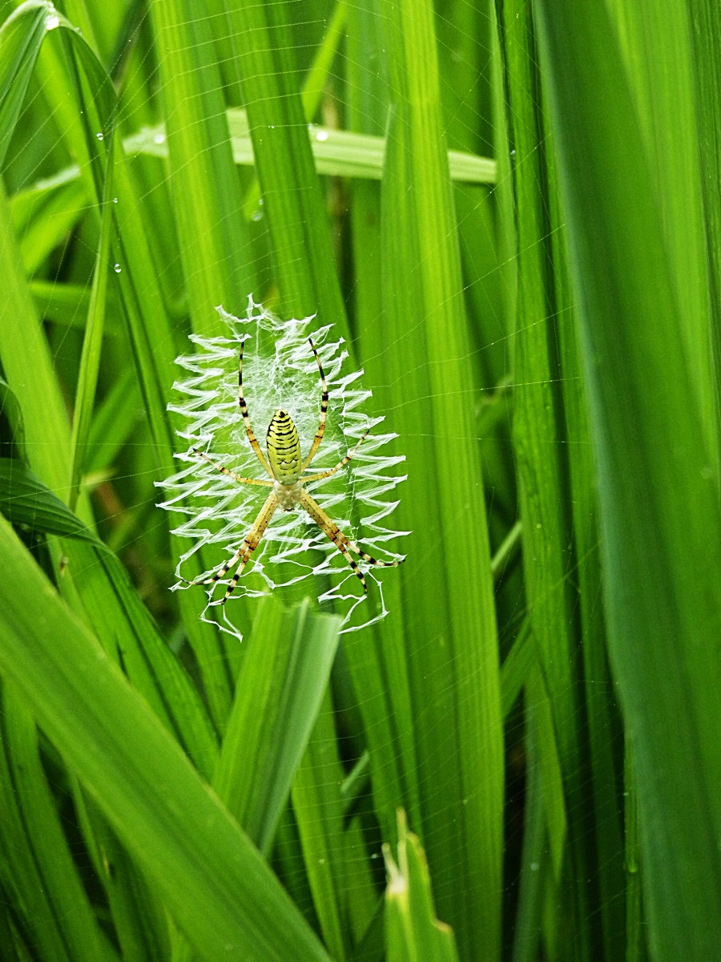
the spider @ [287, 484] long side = 3.8 cm
